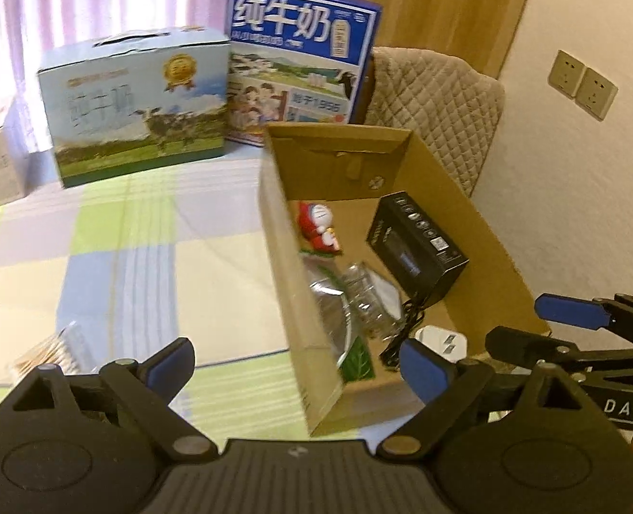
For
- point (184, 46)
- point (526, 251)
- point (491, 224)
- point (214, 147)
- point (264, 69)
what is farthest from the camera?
point (491, 224)

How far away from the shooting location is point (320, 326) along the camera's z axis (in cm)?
24.0

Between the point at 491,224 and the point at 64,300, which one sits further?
the point at 491,224

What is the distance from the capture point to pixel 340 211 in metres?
0.528

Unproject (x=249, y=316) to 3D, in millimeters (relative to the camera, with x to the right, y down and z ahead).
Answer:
(-74, 65, 385)

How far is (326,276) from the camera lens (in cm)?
38.9

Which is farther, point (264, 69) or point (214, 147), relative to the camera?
point (214, 147)

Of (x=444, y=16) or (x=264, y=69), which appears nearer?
(x=264, y=69)

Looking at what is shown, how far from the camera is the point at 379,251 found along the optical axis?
469 mm

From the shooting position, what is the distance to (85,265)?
0.378 m

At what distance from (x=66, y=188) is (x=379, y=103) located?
0.575 meters

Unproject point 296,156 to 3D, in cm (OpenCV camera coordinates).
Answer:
(-2.6, -13.4, 46.4)

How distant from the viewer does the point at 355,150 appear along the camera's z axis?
476 mm

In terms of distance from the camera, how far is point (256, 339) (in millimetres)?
368

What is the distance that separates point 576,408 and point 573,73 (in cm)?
82.1

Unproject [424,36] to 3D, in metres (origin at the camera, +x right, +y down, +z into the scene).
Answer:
(0.228, -0.452, 0.611)

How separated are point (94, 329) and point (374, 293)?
0.306 m

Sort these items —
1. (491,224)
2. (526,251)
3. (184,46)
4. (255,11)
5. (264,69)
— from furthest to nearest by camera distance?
(491,224), (526,251), (264,69), (255,11), (184,46)

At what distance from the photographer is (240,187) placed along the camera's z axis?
0.526 meters

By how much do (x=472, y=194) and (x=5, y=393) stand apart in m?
1.076

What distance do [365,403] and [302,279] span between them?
10.8 centimetres

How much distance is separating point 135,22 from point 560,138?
1424 millimetres

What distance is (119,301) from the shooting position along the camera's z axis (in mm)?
360
